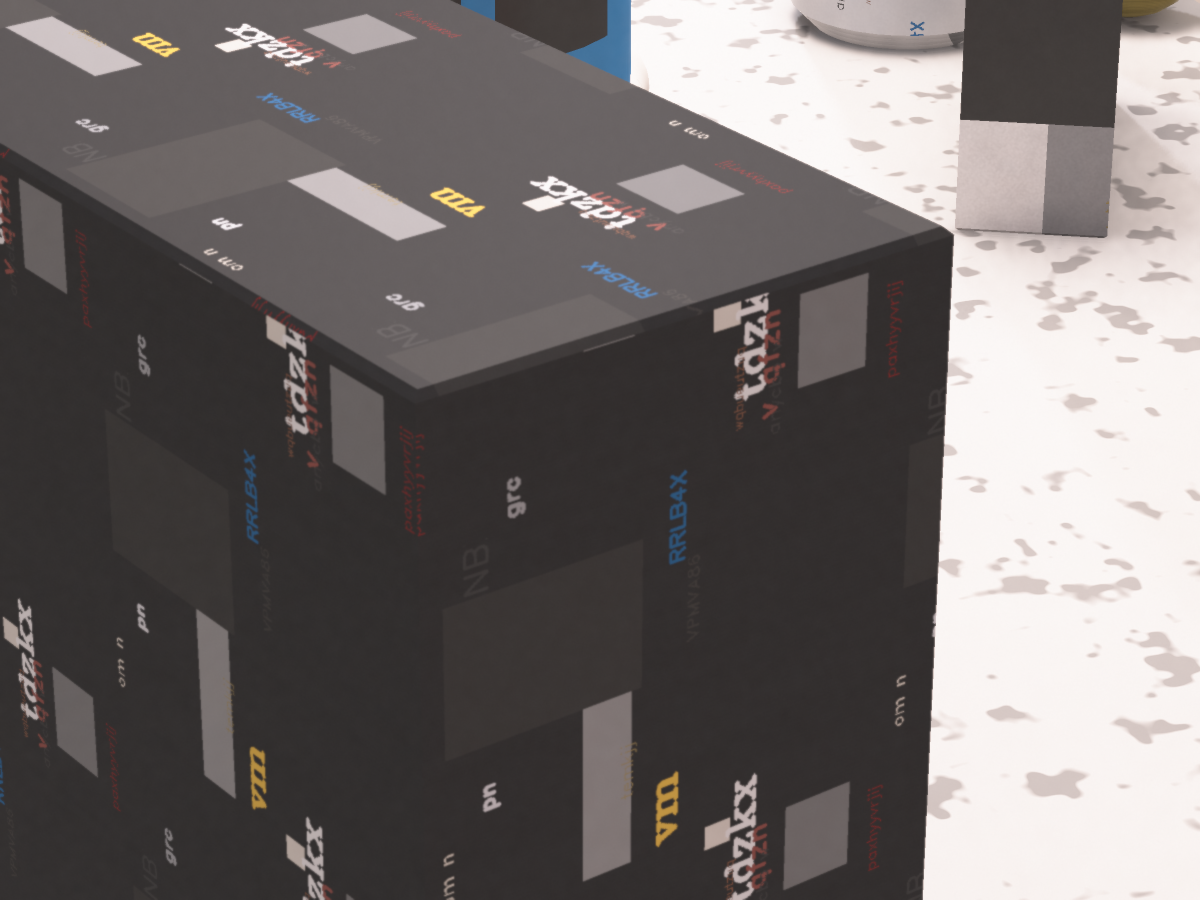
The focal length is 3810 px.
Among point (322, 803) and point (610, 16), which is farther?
point (610, 16)

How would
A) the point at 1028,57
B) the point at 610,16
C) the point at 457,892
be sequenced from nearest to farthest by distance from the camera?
the point at 457,892 < the point at 610,16 < the point at 1028,57

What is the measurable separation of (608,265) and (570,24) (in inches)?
19.06

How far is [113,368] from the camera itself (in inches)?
13.97

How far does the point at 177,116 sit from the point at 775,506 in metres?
0.073

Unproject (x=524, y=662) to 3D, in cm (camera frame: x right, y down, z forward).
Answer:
(-0.7, 1.8, 33.1)

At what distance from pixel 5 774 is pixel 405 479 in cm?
9.9

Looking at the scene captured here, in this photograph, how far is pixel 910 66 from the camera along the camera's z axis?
1.002 meters

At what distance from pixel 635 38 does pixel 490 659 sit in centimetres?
70.4

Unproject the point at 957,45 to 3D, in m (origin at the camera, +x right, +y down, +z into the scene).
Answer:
(0.095, -0.108, 1.016)

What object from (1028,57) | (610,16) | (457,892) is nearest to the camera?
(457,892)

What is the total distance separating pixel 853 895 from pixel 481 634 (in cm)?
6.2

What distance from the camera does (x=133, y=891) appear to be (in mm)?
382

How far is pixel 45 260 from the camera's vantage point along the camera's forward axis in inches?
14.18

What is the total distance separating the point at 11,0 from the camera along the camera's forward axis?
1.311ft

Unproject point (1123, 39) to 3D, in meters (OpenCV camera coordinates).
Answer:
(0.140, -0.110, 1.021)

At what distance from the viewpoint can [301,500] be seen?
0.333 metres

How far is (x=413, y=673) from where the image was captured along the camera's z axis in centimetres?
32.5

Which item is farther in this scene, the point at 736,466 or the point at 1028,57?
the point at 1028,57

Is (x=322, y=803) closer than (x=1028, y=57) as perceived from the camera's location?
Yes

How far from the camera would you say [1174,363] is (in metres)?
0.834

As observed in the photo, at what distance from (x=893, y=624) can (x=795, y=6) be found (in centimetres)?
68.0

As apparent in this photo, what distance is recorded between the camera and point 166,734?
0.366 m
